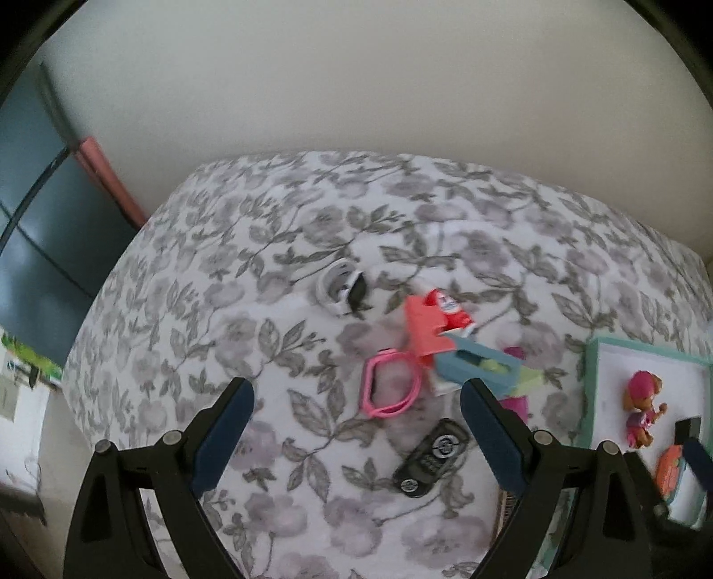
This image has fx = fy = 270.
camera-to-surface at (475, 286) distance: 27 cm
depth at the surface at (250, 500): 20 cm
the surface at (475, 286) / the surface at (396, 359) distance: 11 cm
